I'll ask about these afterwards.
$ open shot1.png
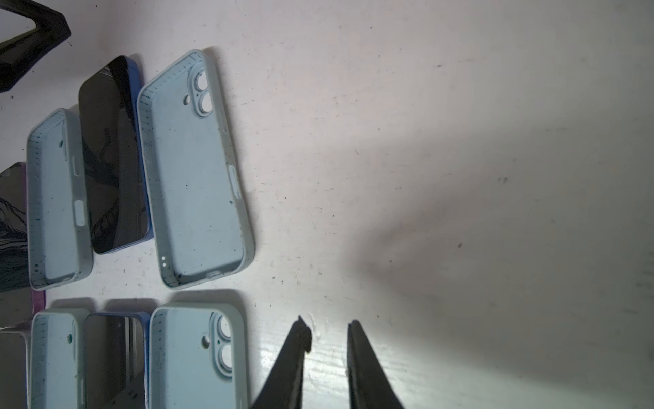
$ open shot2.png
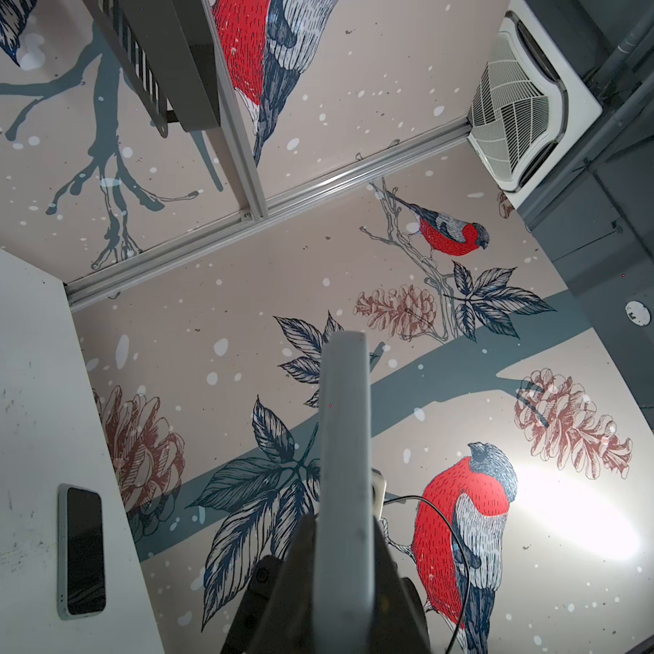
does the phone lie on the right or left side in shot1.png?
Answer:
Left.
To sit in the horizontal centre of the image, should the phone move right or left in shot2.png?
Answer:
Right.
